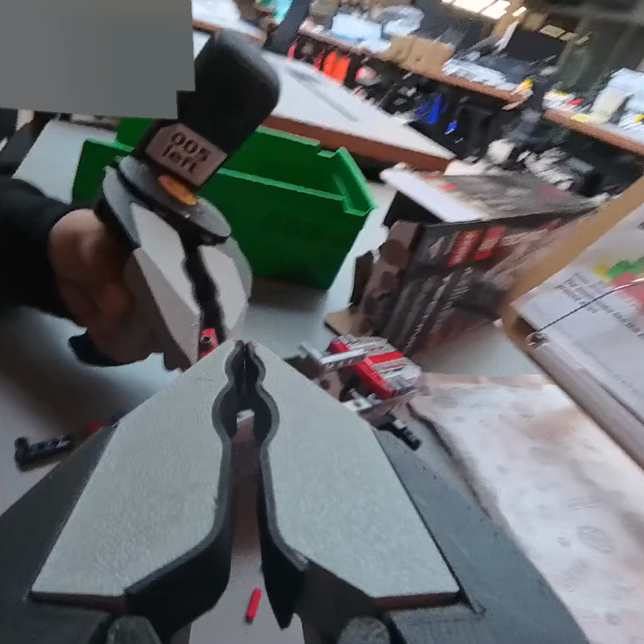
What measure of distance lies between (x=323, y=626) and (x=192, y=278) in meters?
0.196

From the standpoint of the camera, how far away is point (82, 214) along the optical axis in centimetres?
26.6

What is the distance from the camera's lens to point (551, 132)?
5.313m

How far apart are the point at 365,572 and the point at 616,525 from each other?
0.326m

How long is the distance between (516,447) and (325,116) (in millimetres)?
830

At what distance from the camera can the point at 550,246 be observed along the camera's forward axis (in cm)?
55.3

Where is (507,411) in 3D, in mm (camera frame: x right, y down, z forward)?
(150, 79, 401)

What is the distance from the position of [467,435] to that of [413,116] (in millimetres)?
4332

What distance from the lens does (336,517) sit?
0.241ft

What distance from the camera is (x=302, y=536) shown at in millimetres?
69

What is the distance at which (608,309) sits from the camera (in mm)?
392

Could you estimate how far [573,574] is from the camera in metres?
0.280

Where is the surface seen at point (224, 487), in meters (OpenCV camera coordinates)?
(-0.018, 0.030, 0.077)

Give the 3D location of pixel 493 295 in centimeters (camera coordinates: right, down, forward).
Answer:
(17.4, -2.1, 52.3)

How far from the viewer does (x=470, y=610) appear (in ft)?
0.204

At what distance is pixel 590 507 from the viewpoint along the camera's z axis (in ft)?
1.067
